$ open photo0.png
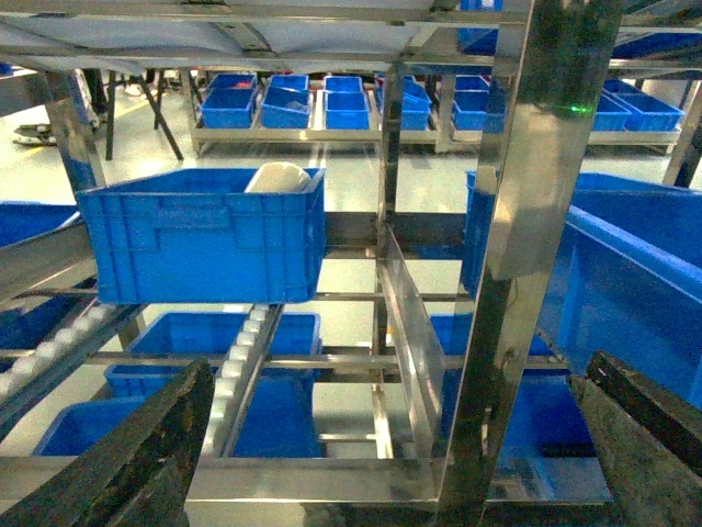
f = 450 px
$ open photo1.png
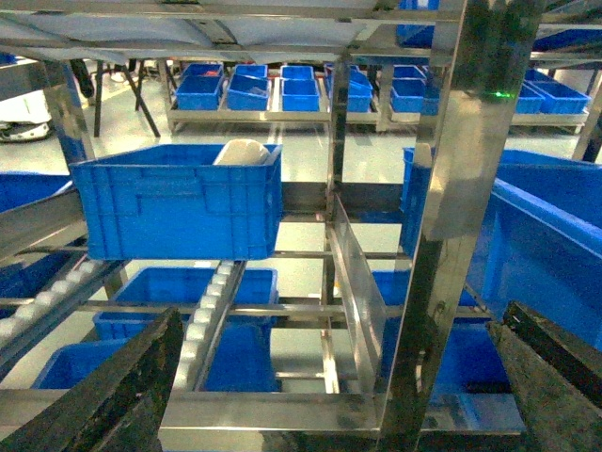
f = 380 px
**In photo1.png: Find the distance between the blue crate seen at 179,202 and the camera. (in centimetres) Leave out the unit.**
61

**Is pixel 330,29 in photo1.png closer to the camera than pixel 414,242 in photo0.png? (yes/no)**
Yes

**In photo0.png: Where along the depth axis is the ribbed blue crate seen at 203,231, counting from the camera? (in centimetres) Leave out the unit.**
60

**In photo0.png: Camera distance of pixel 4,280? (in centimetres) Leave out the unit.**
75

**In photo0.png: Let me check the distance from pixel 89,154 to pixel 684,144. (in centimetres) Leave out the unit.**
126

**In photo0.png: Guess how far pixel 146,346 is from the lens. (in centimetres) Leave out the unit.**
105

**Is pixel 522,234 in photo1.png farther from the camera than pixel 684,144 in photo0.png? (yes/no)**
No

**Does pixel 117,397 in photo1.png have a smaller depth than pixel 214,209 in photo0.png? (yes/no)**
Yes

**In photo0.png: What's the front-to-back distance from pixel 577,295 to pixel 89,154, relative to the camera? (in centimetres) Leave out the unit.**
44

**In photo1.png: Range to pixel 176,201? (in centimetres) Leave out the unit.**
61

